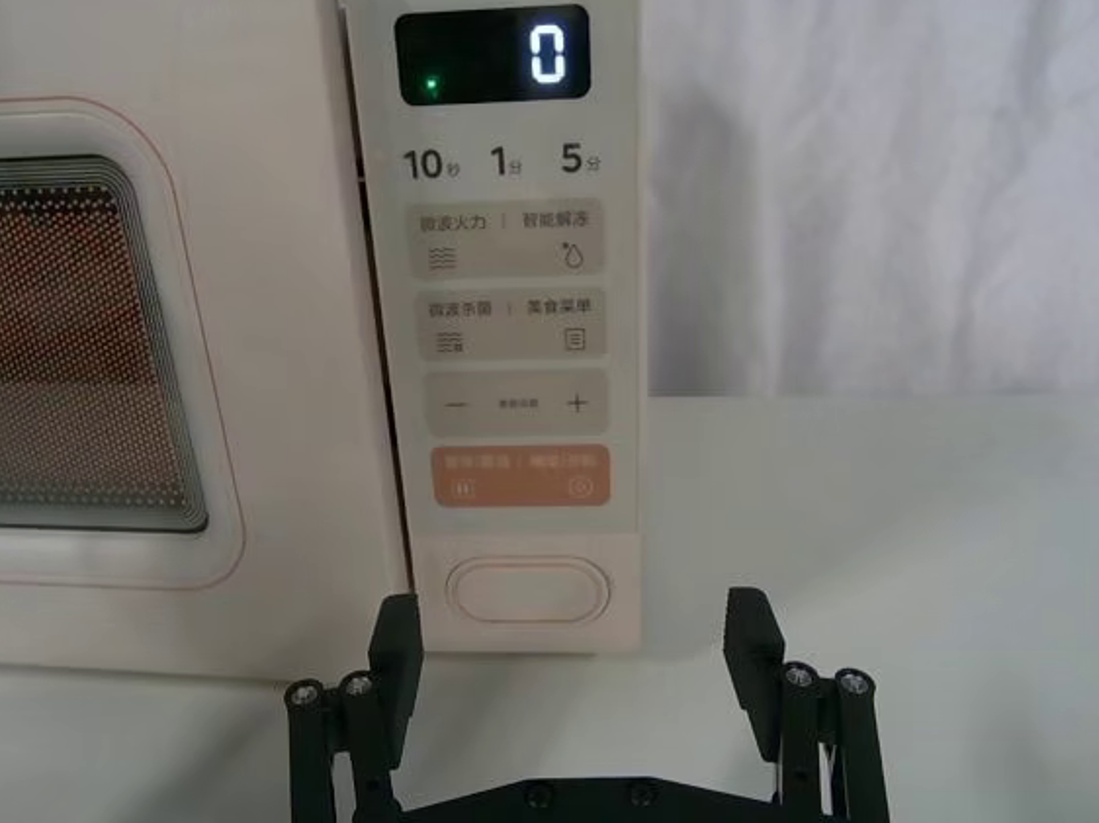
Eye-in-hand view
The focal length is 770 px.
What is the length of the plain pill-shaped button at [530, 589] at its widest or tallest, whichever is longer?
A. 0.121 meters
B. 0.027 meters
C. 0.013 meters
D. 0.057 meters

D.

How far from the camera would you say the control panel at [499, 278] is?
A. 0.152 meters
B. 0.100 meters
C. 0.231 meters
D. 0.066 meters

C.

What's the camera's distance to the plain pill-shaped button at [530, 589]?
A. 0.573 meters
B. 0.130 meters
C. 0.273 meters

C.

